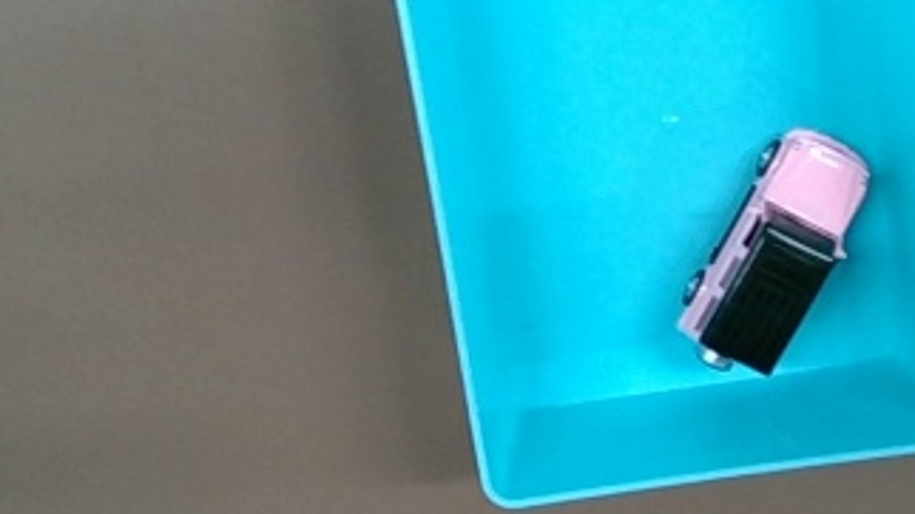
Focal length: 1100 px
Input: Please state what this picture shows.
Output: The picture shows a pink toy vehicle with a black roof lying inside a bright blue container on a brownish-grey surface.
Input: Compute the depth of the jeep at x=777, y=254 in camera coordinates.
Output: Looking through the camera, the jeep at x=777, y=254 is about 55.4 centimeters away.
Input: Exceeds 4 centimeters in width: the jeep at x=777, y=254?
Output: Yes.
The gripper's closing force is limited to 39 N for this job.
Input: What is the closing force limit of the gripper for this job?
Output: The closing force limit is 39 N.
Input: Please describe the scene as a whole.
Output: A bright blue, open container with raised sides occupies the right part of the view and extends beyond the edge of the picture. Inside it is a small pink toy vehicle with a black top, placed at an angle. The left part of the view is a plain brownish-grey surface.
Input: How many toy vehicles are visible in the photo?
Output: There is one toy vehicle visible.
Input: How much does the jeep at x=777, y=254 measure along its longest side?
Output: The length of the jeep at x=777, y=254 is about 13.0 centimeters.
